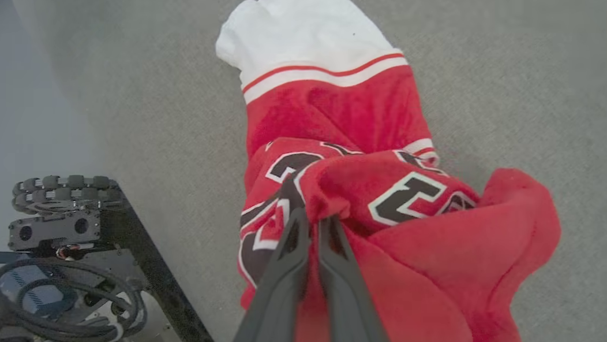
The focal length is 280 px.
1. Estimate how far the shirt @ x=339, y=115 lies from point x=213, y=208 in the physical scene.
Around 128 mm
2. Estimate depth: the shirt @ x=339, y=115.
Around 216 mm
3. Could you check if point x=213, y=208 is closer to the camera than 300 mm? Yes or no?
Yes
